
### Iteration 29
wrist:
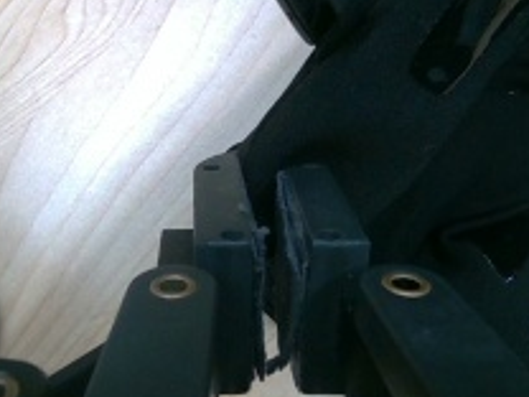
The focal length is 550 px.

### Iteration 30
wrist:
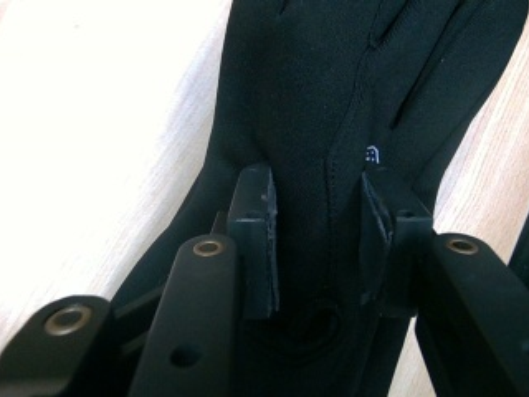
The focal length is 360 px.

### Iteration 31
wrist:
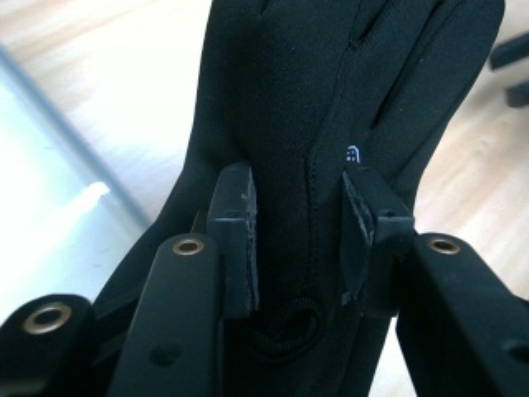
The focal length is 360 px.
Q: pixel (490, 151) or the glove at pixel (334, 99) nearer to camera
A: The glove at pixel (334, 99).
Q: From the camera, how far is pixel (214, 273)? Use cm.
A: Roughly 6.7 centimetres.
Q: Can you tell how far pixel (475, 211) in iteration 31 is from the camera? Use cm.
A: Roughly 31.5 centimetres.
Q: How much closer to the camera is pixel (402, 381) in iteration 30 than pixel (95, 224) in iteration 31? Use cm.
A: 9.8 centimetres.
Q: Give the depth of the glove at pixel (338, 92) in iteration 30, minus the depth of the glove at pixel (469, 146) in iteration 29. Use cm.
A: -9.1 centimetres.
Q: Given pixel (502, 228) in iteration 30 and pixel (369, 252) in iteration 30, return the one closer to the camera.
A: Pixel (369, 252) in iteration 30.
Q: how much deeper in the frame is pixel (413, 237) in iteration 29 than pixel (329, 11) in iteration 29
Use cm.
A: Roughly 7.1 centimetres.
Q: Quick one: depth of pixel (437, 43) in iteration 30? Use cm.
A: Roughly 11.7 centimetres.
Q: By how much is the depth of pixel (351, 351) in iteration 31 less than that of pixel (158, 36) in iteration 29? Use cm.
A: 10.0 centimetres.
